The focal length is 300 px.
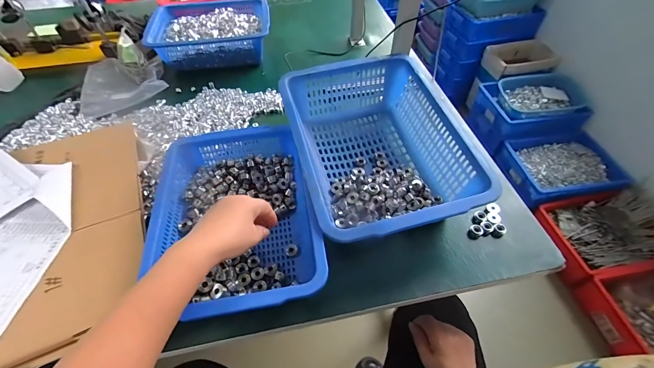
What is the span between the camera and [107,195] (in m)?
0.492

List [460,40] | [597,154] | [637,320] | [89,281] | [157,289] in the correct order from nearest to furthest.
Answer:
[157,289] < [89,281] < [637,320] < [597,154] < [460,40]

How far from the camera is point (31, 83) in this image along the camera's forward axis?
84.1 centimetres

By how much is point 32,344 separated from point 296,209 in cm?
37.3

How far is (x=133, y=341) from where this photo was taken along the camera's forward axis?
0.273 meters

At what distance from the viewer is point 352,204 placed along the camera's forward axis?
48.7cm

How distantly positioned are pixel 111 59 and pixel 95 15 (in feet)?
0.349

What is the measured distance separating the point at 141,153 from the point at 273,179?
0.905 feet

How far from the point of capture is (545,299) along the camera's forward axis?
3.828ft

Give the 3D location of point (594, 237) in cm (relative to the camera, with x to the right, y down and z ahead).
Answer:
(98.3, 19.6, 111.7)

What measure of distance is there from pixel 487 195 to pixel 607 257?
1041 mm

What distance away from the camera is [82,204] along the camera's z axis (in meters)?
0.479

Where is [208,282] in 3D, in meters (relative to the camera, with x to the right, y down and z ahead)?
(-0.161, 0.134, 0.411)

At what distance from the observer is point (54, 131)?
25.35 inches

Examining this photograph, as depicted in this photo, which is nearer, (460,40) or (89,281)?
(89,281)

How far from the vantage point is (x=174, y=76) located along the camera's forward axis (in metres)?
0.828

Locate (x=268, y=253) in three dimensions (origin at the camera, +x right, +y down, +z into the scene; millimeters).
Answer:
(-95, 112, 489)

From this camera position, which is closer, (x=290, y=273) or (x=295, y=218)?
(x=290, y=273)

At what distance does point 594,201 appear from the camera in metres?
1.215

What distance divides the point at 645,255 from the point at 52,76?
6.527 ft

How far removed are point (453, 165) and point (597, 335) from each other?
108.2cm

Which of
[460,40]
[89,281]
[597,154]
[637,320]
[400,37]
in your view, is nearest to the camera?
[89,281]

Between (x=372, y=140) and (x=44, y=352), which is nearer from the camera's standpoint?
(x=44, y=352)
